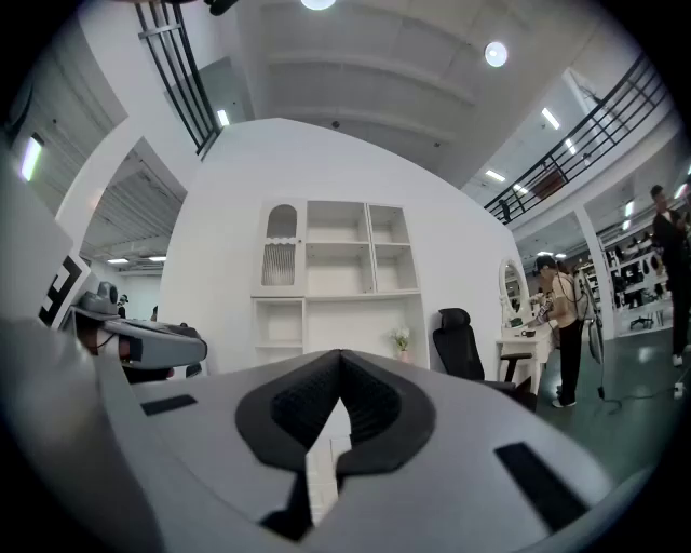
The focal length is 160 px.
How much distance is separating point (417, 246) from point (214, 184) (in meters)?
2.096

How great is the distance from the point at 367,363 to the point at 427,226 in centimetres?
165.1

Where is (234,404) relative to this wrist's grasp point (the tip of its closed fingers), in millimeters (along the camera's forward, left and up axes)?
(-67, 29, 8)

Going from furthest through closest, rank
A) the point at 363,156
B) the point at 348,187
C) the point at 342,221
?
the point at 363,156 → the point at 348,187 → the point at 342,221

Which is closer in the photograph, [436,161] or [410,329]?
[410,329]

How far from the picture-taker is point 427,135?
3.787m

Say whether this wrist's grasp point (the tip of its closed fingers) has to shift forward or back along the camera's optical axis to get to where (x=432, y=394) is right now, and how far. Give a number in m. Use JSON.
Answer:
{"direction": "back", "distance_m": 0.056}

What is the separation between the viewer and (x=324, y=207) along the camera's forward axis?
3.712 ft

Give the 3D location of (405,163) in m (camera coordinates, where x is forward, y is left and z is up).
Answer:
(1.737, -0.778, 1.345)

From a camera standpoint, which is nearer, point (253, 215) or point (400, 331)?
point (400, 331)

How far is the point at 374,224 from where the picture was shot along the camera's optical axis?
1.325m

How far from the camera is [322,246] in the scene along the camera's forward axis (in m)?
1.025

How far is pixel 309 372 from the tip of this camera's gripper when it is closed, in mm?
34

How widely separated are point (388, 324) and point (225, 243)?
1410 millimetres

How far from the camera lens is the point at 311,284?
3.756ft

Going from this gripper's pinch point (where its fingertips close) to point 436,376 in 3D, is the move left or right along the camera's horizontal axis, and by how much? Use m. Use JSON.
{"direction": "right", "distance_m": 0.052}

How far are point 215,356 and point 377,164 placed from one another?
2.338m

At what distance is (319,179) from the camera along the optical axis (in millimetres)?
1447

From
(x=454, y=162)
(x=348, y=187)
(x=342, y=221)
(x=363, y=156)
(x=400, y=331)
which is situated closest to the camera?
(x=400, y=331)

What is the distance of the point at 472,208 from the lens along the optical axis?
167.6cm

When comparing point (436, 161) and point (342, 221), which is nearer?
point (342, 221)

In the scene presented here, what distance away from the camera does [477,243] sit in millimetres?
1498

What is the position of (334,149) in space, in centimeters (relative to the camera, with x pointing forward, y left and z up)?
(164.0, 10.0, 142.5)

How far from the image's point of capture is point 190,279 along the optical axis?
1008 millimetres

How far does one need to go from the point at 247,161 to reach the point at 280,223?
1.199 m

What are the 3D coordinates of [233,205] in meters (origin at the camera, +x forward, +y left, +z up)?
(1.248, 0.978, 0.594)

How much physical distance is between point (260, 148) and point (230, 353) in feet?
6.925
